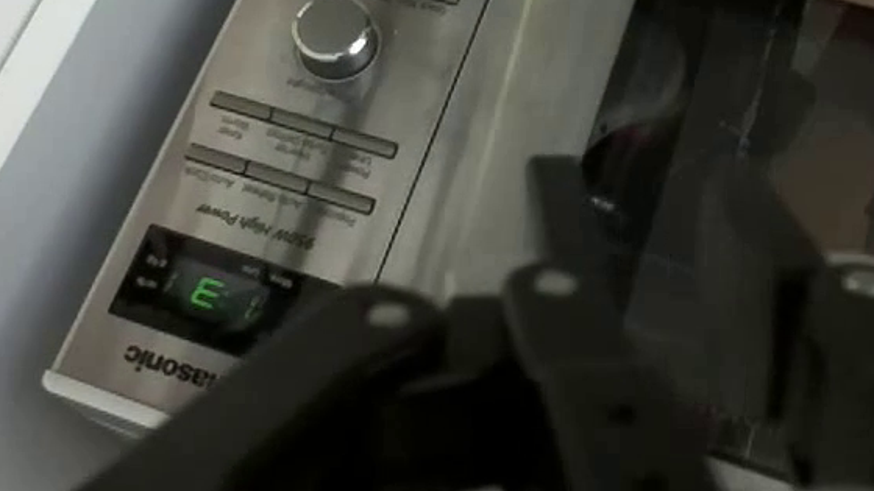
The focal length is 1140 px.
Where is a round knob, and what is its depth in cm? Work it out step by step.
Position in the image: (333, 35)
Endpoints: (297, 56), (373, 18)
Size in pixels = sqrt((373 - 297)^2 + (56 - 18)^2) = 85 px
Actual size ≈ 2.9 cm
Distance from the camera = focal length * actual size / size in pixels = 1140 * 2.9 / 85 = 38.9 cm
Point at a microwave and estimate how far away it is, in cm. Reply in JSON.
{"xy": [746, 49], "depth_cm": 43.6}
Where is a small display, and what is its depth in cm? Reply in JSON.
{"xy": [214, 293], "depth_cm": 36.6}
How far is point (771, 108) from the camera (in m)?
0.43
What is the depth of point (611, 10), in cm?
42.6
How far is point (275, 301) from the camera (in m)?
0.36
